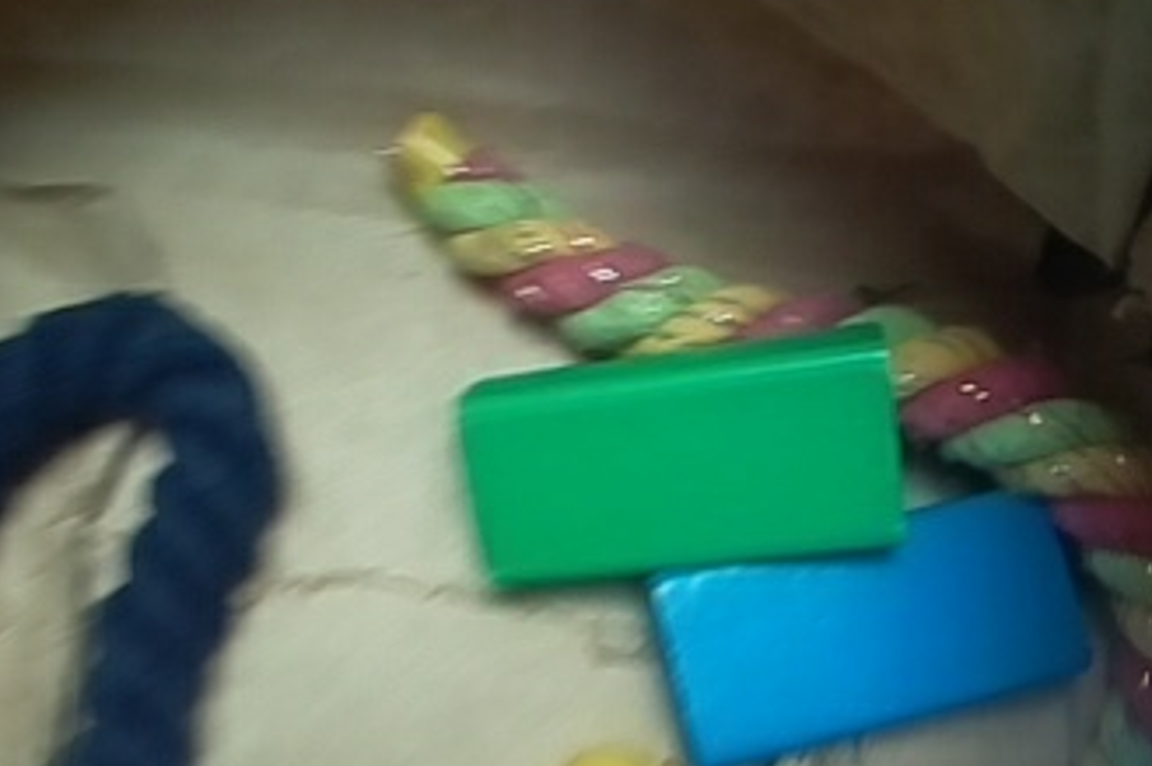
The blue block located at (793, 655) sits 17.3 cm from the camera.
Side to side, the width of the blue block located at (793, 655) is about 2.6 cm.
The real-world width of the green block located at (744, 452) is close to 3.1 cm.
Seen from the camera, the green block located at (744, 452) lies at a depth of 17.1 cm.
